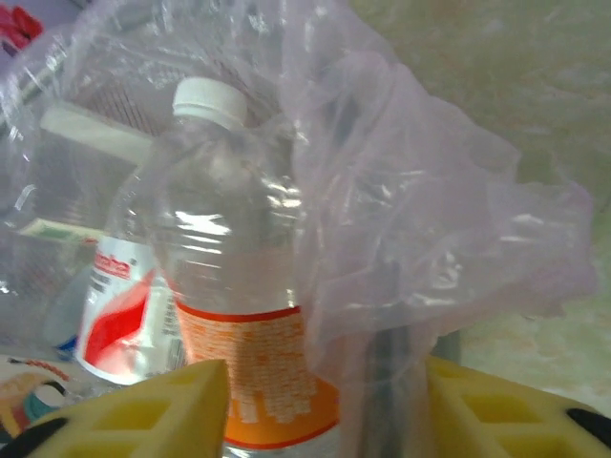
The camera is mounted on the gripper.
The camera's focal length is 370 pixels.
> Please identify which of the surface at column 478, row 413 and the surface at column 112, row 368 is nearest the camera.
the surface at column 478, row 413
> Could you estimate how far the surface at column 592, row 186 is from the camera?
297 millimeters
> How far is the surface at column 163, row 337 from where the picture was taken?
129 millimeters
> I want to know how far the surface at column 205, row 352 is from the camera.
103 millimeters
> Say how far the surface at column 478, row 413 is from the surface at column 592, row 186.
309 millimeters
> depth of the surface at column 186, row 442
65 millimeters
